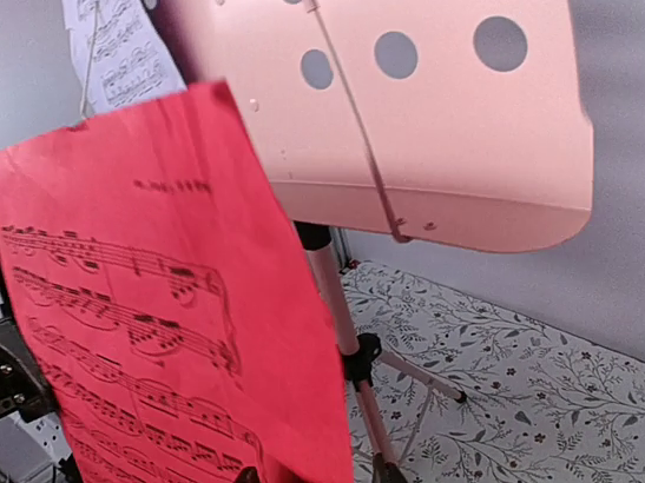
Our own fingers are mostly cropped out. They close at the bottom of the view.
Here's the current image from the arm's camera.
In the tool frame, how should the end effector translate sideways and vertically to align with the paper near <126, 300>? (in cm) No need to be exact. 6 cm to the left / 3 cm up
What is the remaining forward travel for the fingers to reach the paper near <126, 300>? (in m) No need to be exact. 0.04 m
